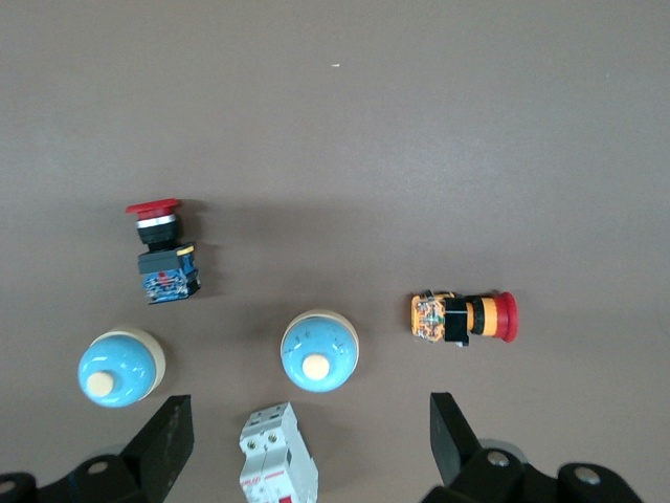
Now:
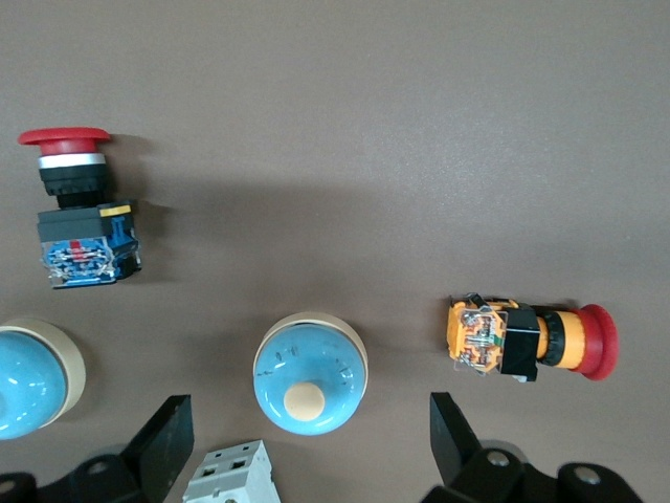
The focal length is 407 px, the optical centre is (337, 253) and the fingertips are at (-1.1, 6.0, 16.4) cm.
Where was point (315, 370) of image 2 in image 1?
[322, 347]
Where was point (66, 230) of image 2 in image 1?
[155, 265]
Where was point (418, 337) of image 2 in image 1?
[391, 321]
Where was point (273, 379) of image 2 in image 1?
[294, 355]
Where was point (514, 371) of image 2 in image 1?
[453, 339]
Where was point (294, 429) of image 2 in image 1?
[310, 387]
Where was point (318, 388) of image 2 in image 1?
[325, 358]
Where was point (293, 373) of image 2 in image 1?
[307, 350]
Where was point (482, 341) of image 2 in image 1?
[430, 320]
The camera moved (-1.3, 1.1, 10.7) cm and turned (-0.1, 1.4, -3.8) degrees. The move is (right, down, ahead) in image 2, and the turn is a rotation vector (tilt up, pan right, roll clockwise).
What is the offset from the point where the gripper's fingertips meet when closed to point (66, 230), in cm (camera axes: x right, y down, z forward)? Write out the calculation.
Match in image 1: (155, 265)
Lens distortion: small
Corrected for the turn = (155, 265) rotated by (0.1, -1.4, 3.8) degrees = (143, 252)
Parallax in x = 143 - 66 = 77 px
Pixels from centre = 143 - 337 = -194 px
Depth = (focal length × move right - pixels from centre × move ahead) / parallax = (407 × (-1.3) - (-194) × 10.7) / 77 = (-529.1 - (-2075.8)) / 77 = 1546.7 / 77 = 20.1 cm
Right of the camera ≈ -13.6 cm
Down from the camera ≈ -1.2 cm
Offset = (right, down, depth) - fingertips = (-13.6, -1.2, 20.1) - (-1.1, 6.0, 16.4) = (-12.5, -7.2, 3.7) cm
Would closing now pinch that exact spot? no
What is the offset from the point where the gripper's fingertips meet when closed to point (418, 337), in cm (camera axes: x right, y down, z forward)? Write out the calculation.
Match in image 1: (391, 321)
Lens distortion: small
Corrected for the turn = (391, 321) rotated by (0.1, -1.4, 3.8) degrees = (376, 323)
Parallax in x = 376 - 418 = -42 px
Pixels from centre = 376 - 337 = 39 px
Depth = (focal length × move right - pixels from centre × move ahead) / parallax = (407 × (-1.3) - 39 × 10.7) / (-42) = (-529.1 - 417.3) / (-42) = -946.4 / (-42) = 22.5 cm
Right of the camera = (x - centre x) × depth / focal length = (418 - 337) × 22.5 / 407 = 4.5 cm
Down from the camera = (y - centre y) × depth / focal length = (337 - 253) × 22.5 / 407 = 4.6 cm
Offset = (right, down, depth) - fingertips = (4.5, 4.6, 22.5) - (-1.1, 6.0, 16.4) = (5.6, -1.4, 6.1) cm
Would closing now pinch that exact spot? no
